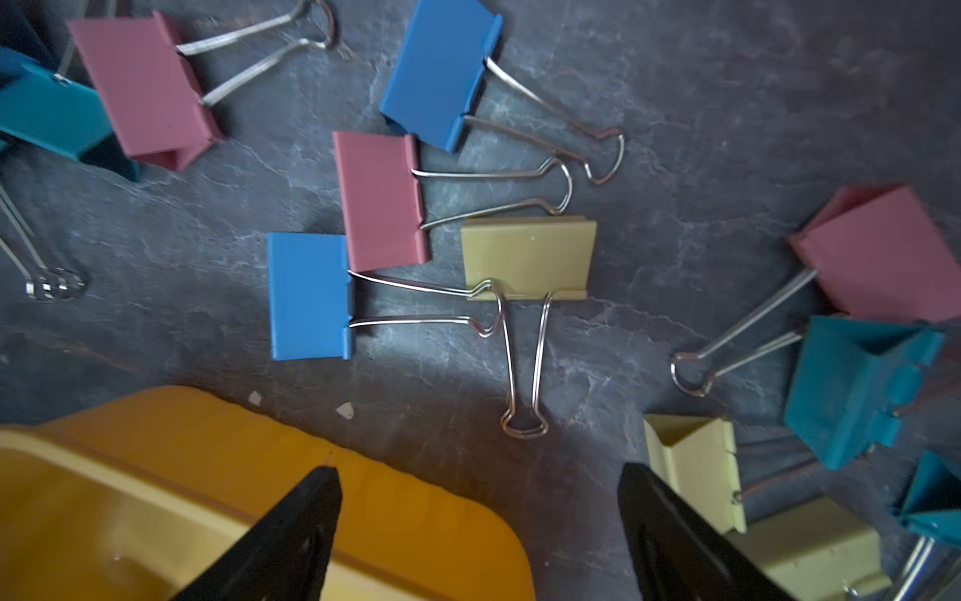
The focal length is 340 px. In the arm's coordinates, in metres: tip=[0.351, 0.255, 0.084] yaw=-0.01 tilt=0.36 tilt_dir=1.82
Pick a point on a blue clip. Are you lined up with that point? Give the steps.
Blue clip: pixel (312, 282)
Going straight down, the gripper lands at: (490, 391)
Error right in the picture: about -0.078 m
Error up in the picture: about 0.049 m
Picture right, in the arm's axes = (cos(yaw), sin(yaw)) = (cos(-0.01), sin(-0.01)) = (1.000, -0.010)
Picture up, in the arm's axes = (-sin(yaw), cos(yaw)) = (0.010, 1.000)
Move = error right * picture right + error up * picture up = -0.078 * (1.000, -0.010) + 0.049 * (0.010, 1.000) = (-0.078, 0.050) m
New position = tip + move = (0.351, 0.255) + (-0.078, 0.050) = (0.273, 0.305) m
Distance to move = sqrt((-0.078)^2 + 0.050^2) = 0.093 m
Lined up (within 0.02 m)? 0.093 >= 0.02, so no
